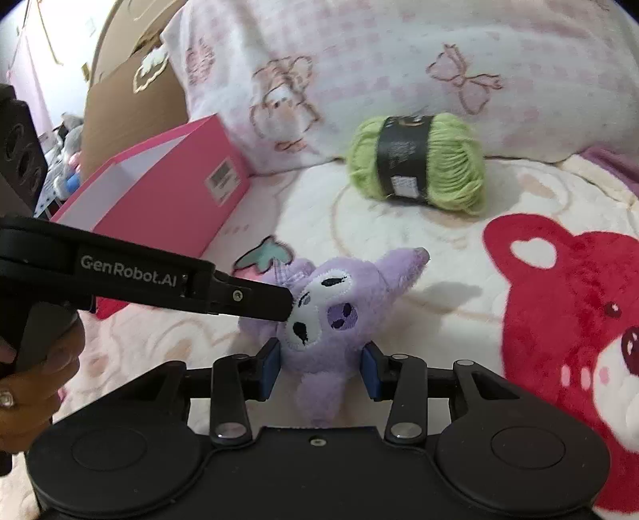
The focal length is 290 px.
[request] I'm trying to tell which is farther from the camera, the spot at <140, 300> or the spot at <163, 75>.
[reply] the spot at <163, 75>
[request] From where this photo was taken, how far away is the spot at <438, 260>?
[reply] approximately 19.8 cm
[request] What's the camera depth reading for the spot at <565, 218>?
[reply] approximately 17.5 cm
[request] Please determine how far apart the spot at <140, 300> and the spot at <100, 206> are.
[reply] approximately 47.5 cm
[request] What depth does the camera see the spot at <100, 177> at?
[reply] approximately 39.7 cm
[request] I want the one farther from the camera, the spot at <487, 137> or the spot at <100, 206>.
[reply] the spot at <100, 206>
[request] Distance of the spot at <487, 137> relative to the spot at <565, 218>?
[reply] approximately 11.1 cm
